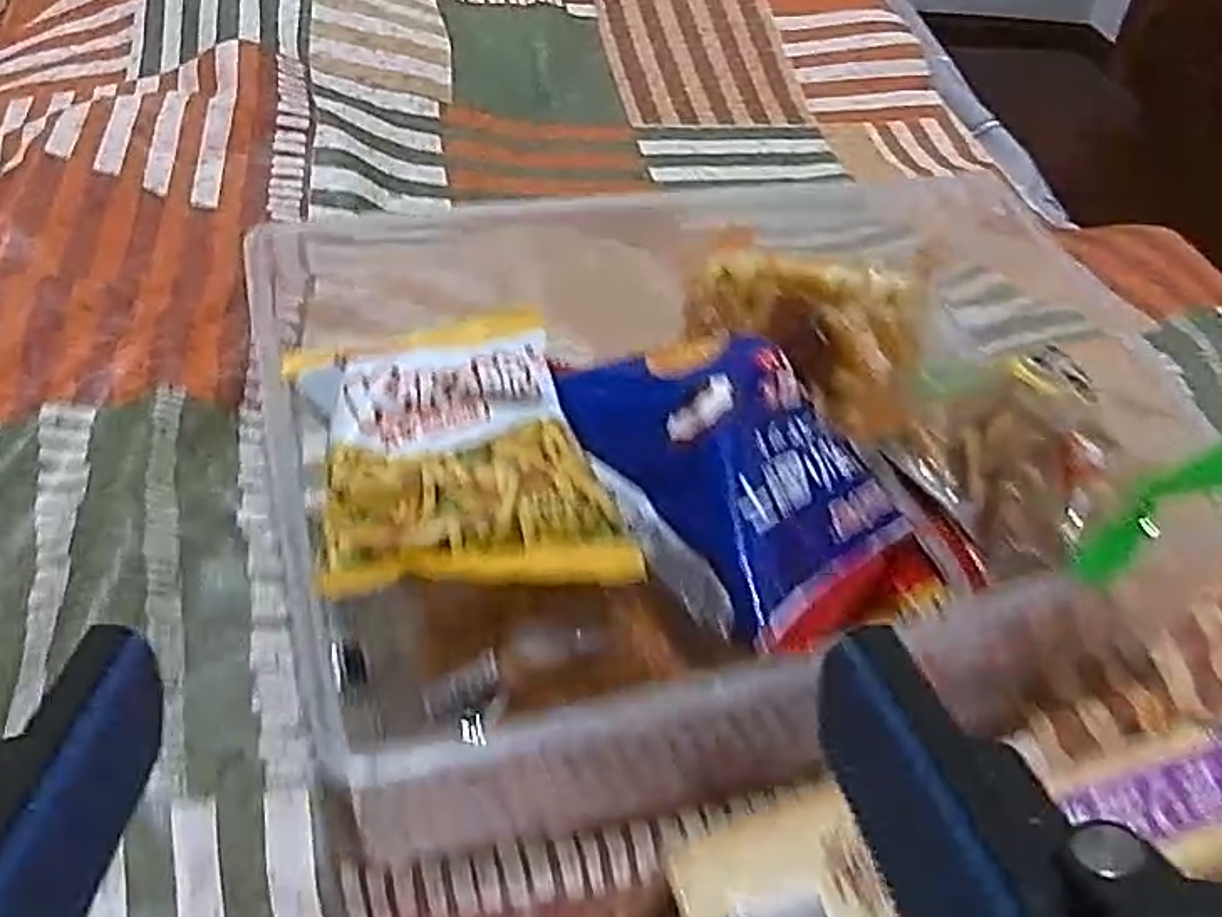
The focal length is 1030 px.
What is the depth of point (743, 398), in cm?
23.1
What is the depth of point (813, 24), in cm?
64.7
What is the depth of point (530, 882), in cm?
21.7
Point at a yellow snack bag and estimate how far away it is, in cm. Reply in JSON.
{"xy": [460, 468], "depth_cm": 22.0}
